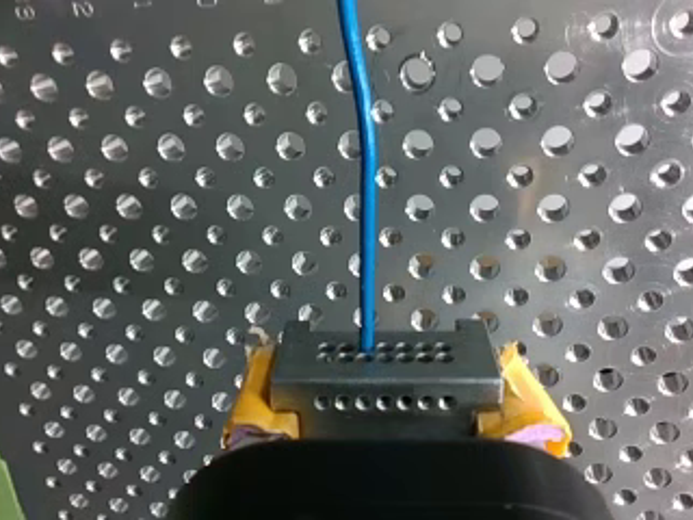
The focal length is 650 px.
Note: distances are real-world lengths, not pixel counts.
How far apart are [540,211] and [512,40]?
0.164ft

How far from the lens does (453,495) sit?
0.244ft

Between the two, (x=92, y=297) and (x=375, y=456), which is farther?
(x=92, y=297)

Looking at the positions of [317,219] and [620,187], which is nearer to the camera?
[620,187]

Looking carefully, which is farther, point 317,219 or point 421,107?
point 317,219

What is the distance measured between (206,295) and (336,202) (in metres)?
0.062

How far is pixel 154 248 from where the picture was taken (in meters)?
0.232

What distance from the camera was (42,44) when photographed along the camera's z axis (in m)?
0.209

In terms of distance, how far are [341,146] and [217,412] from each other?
0.121 meters

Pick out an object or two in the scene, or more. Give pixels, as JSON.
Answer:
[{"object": "cable", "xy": [371, 269]}]

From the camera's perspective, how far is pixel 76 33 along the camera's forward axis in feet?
0.674

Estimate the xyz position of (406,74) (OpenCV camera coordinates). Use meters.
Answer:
(0.017, -0.053, 0.188)

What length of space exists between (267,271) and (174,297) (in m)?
0.039

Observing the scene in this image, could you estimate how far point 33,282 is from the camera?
0.251 meters

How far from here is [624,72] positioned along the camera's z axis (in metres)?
0.174

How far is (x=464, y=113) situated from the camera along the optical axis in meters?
0.188

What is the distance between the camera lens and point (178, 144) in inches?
8.44

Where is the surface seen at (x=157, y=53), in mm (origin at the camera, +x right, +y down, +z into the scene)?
(-57, -62, 202)
